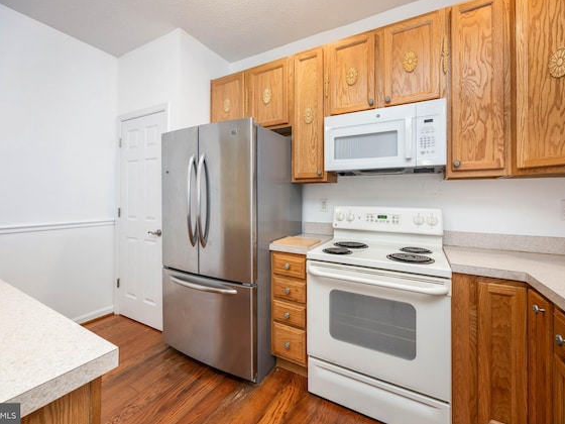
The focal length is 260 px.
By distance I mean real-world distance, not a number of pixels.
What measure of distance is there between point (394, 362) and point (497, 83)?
1.66 m

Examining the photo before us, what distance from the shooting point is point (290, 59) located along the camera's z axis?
2.12 meters

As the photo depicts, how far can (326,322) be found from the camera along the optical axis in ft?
5.38

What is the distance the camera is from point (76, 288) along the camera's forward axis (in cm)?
244

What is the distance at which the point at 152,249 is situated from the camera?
248cm

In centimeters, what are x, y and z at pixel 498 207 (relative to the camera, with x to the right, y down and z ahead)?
(145, -3, 180)

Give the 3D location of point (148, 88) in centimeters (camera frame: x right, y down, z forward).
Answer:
(-131, -121, 246)

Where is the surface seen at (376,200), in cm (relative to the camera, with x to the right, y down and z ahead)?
(76, -10, 214)

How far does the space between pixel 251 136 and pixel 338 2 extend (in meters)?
1.32

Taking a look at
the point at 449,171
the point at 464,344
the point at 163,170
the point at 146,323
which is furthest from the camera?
the point at 146,323

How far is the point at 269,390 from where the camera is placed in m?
1.72

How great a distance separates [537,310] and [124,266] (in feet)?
10.3

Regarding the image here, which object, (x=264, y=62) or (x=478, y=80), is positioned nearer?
(x=478, y=80)

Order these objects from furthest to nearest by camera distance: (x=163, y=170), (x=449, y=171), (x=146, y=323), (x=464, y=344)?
(x=146, y=323), (x=163, y=170), (x=449, y=171), (x=464, y=344)

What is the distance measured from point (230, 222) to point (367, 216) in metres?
1.05

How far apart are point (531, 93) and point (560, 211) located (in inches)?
31.5

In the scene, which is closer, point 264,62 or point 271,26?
point 271,26

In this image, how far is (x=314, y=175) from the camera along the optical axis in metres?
2.05

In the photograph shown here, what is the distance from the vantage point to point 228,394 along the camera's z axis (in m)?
1.68

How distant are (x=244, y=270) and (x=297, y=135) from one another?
113cm

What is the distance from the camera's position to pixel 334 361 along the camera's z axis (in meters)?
1.62

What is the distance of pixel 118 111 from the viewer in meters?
2.70
